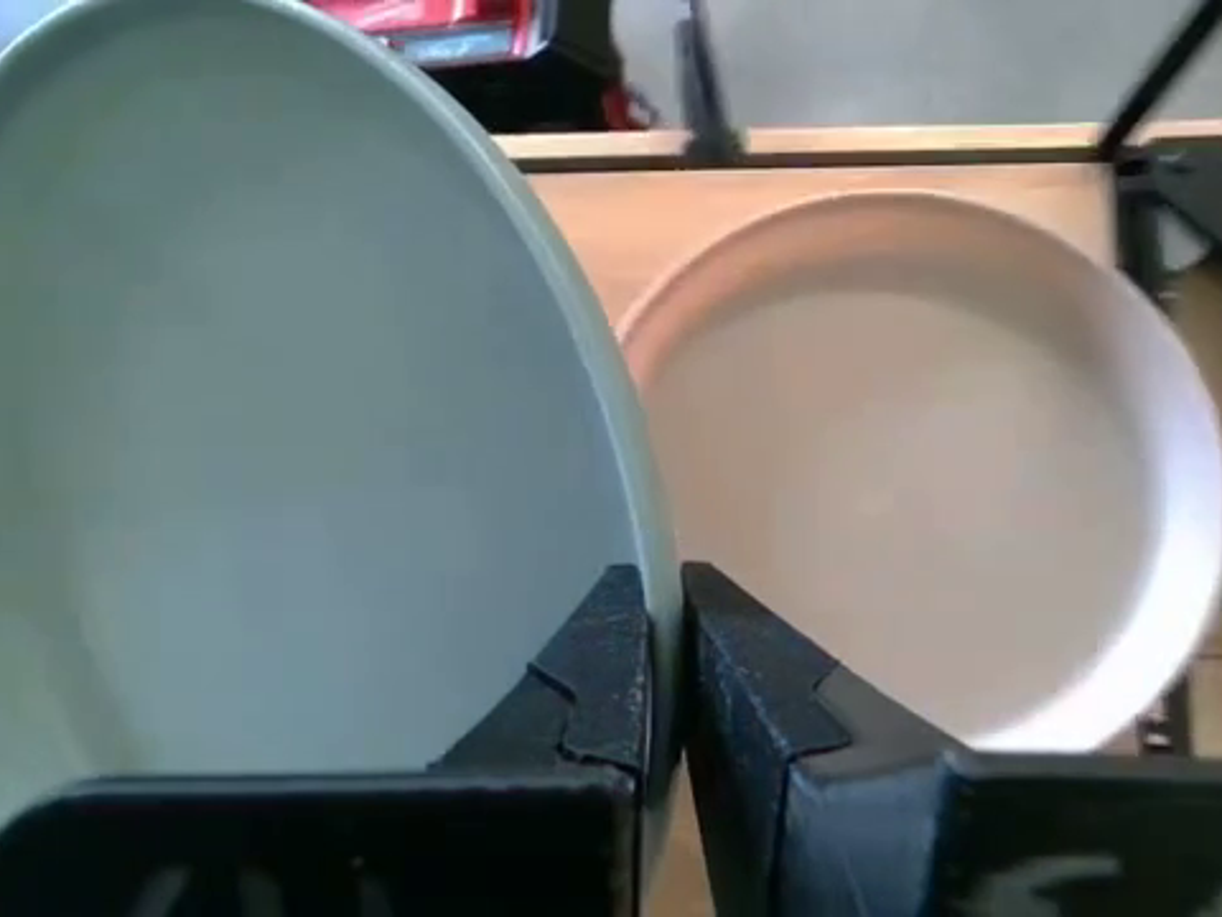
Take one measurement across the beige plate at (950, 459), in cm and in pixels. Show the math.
Actual span ≈ 19.4 cm
Edges: (671, 260), (1214, 625)
Span in pixels = sqrt((1214 - 671)^2 + (625 - 260)^2) = 654 px
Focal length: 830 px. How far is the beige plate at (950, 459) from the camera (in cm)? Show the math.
Distance from the camera = focal length * actual span / span in pixels = 830 * 19.4 / 654 = 24.6 cm
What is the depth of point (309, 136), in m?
0.125
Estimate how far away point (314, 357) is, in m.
0.133
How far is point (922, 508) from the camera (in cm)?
26.3
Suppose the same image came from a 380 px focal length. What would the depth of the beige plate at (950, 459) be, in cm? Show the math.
Distance from the camera = focal length * actual span / span in pixels = 380 * 19.4 / 654 = 11.3 cm
